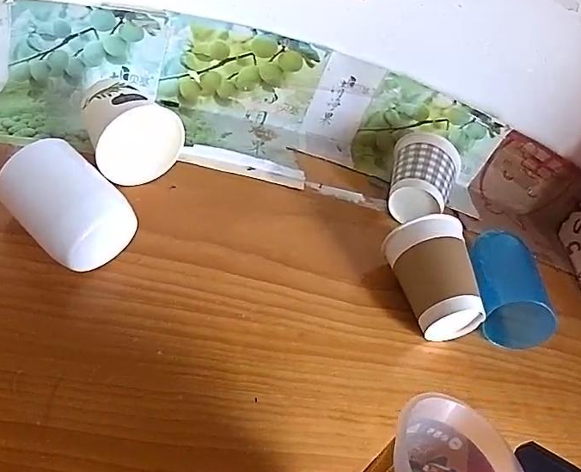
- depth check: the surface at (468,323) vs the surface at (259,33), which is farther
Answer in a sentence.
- The surface at (259,33) sits farther back.
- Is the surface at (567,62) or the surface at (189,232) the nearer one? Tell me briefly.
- Closer: the surface at (189,232)
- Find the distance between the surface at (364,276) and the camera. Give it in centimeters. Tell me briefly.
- 43.9 cm or so.
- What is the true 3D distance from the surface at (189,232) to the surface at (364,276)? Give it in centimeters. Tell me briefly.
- 14.8 cm or so.
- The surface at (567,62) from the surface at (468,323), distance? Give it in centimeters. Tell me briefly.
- About 32.9 cm.
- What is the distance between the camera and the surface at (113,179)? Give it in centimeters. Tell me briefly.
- Close to 40.5 cm.
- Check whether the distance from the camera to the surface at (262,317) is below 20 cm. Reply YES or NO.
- NO
